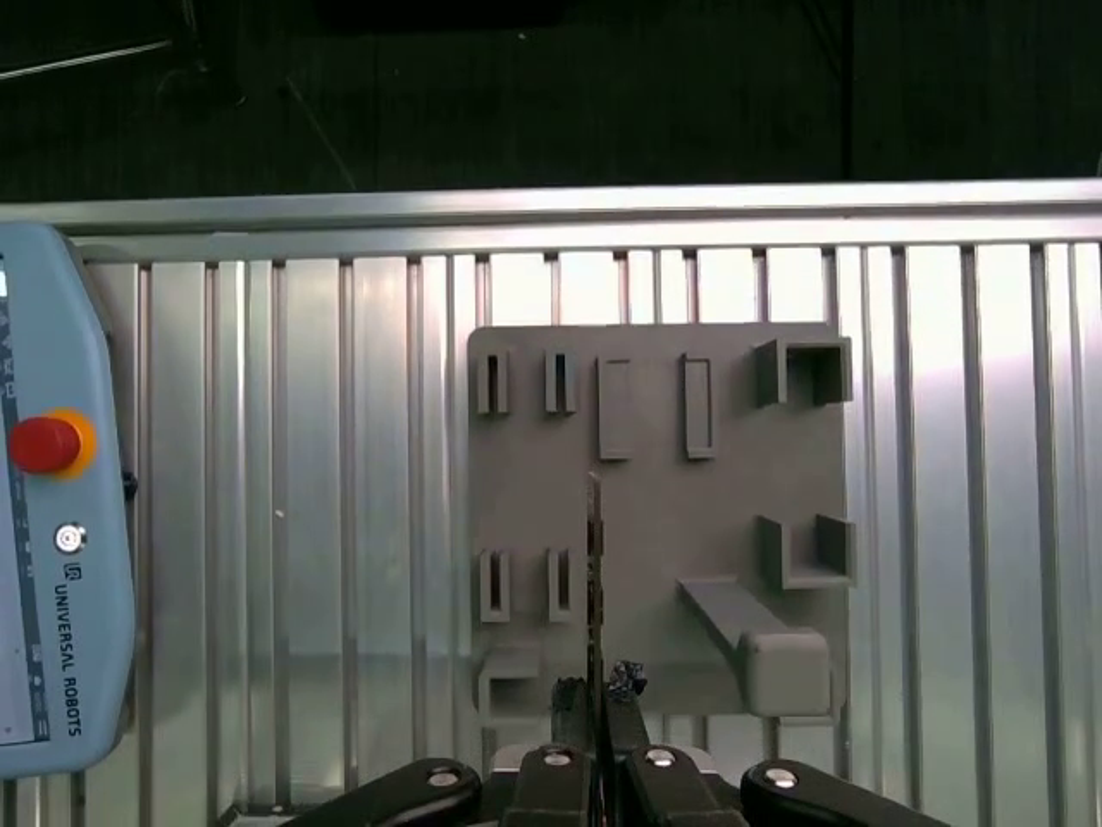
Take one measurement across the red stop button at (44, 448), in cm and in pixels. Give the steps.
Actual size ≈ 2.7 cm
Edges: (44, 417), (44, 472)
Size in pixels = 472 − 417 = 55 px
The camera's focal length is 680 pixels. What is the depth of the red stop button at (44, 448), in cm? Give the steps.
Depth = focal length × actual size ÷ size in pixels = 680 × 2.7 ÷ 55 = 33.4 cm
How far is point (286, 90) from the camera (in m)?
1.189
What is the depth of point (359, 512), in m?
0.386
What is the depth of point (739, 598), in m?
0.334
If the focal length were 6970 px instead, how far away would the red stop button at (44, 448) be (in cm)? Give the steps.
Depth = focal length × actual size ÷ size in pixels = 6970 × 2.7 ÷ 55 = 342.2 cm
